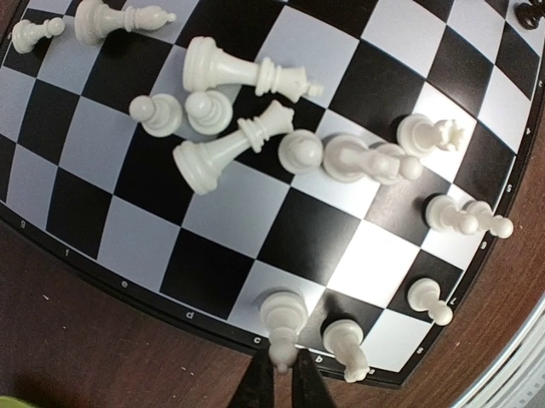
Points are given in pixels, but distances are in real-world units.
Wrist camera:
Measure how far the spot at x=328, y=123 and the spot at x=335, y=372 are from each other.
I get 11.5 centimetres.
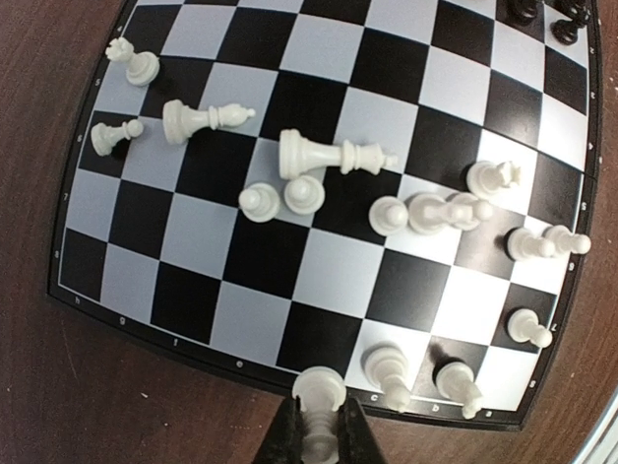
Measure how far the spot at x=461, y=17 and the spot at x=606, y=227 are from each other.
I get 14.6 centimetres.
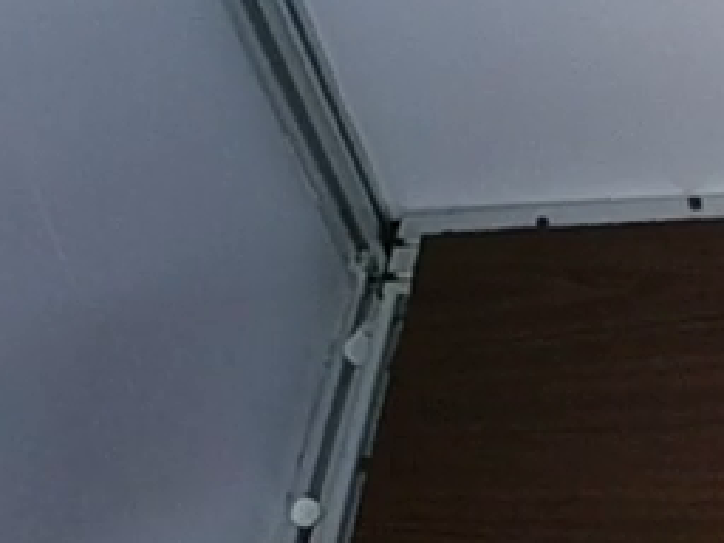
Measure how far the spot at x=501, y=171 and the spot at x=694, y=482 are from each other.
I get 23.6 centimetres.
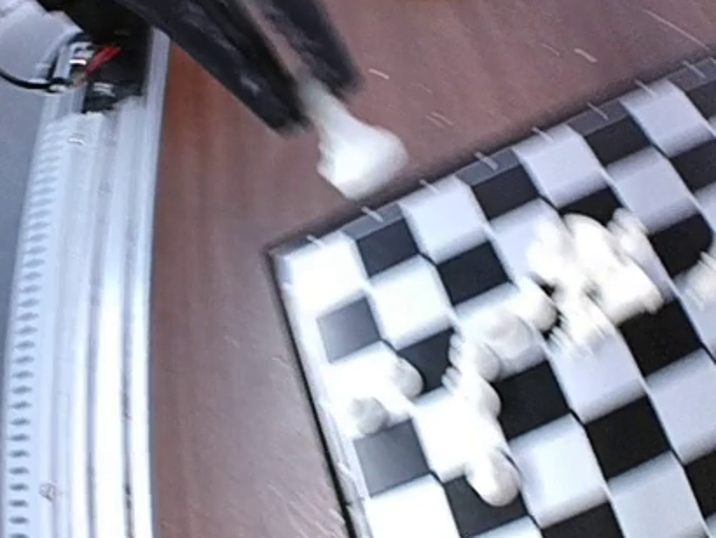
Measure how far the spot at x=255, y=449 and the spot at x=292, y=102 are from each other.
I get 22.0 centimetres.
